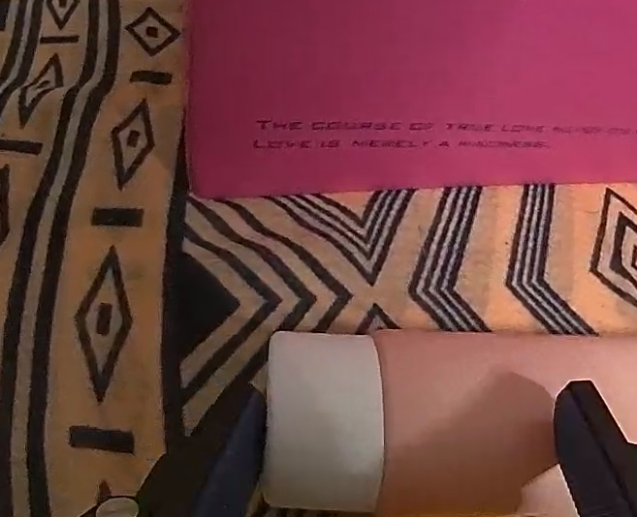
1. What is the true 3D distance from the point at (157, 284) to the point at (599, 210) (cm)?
15.7cm
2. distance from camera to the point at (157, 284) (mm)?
161mm
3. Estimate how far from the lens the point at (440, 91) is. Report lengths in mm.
160mm
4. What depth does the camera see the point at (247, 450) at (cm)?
10.7cm
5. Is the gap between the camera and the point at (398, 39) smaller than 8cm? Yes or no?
no
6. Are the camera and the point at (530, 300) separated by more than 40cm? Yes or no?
no
